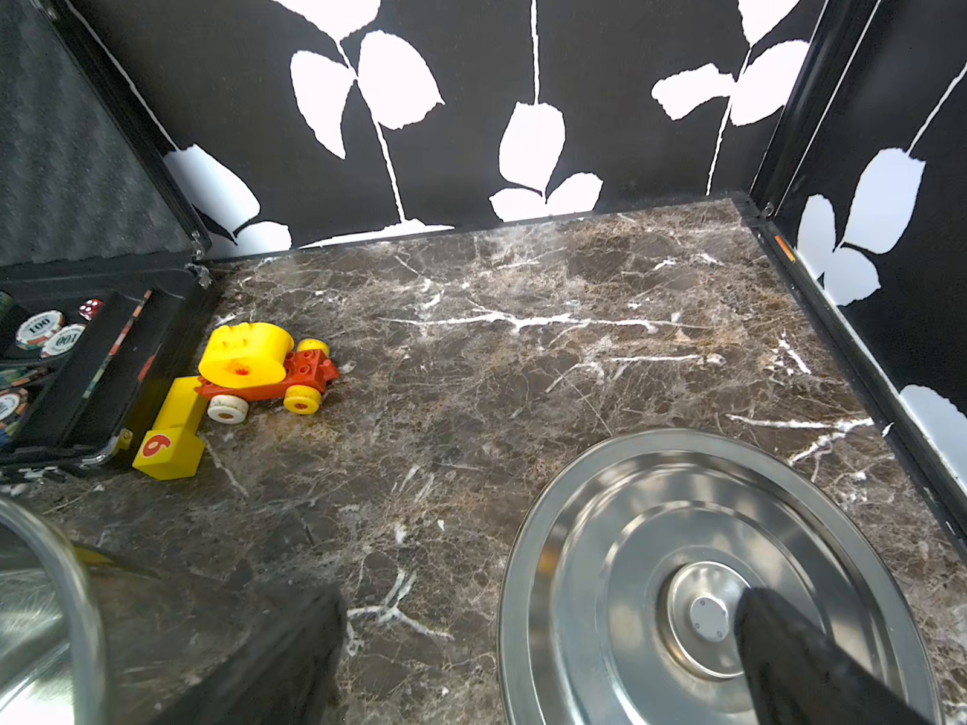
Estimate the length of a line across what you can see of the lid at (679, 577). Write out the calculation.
True size ~ 26.1 cm
Edge pixels: (506, 577), (891, 577)
Size in pixels = 891 - 506 = 385 px
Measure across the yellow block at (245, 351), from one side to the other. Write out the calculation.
True size ~ 4.9 cm
Edge pixels: (245, 323), (247, 386)
Size in pixels = sqrt((247 - 245)**2 + (386 - 323)**2) = 63 px
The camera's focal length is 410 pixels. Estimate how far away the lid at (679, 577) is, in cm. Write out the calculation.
Depth = focal length * true size / size in pixels = 410 * 26.1 / 385 = 27.8 cm
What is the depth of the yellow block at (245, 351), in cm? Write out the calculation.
Depth = focal length * true size / size in pixels = 410 * 4.9 / 63 = 31.9 cm
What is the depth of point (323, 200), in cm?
47.9
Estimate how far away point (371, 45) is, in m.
0.372
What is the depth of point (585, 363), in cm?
38.1
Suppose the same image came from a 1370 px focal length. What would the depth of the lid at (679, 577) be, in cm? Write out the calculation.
Depth = focal length * true size / size in pixels = 1370 * 26.1 / 385 = 92.9 cm
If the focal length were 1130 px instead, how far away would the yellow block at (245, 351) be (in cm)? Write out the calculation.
Depth = focal length * true size / size in pixels = 1130 * 4.9 / 63 = 87.9 cm
